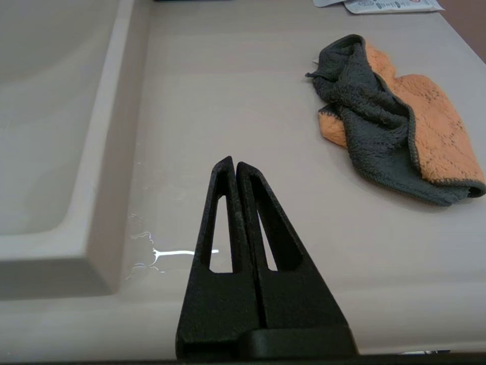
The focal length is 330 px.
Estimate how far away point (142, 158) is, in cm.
28.2
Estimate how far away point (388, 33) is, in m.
0.37
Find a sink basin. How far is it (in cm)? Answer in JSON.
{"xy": [9, 186], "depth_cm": 30.4}
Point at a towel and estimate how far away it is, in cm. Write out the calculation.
Position in the image: (389, 118)
Opposite edges: (323, 50), (463, 198)
Span in pixels = √((463 - 323)² + (198 - 50)²) = 204 px
Real span ≈ 17.5 cm
Depth = focal length · real span / span in pixels = 330 · 17.5 / 204 = 28.3 cm
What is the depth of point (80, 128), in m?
0.32
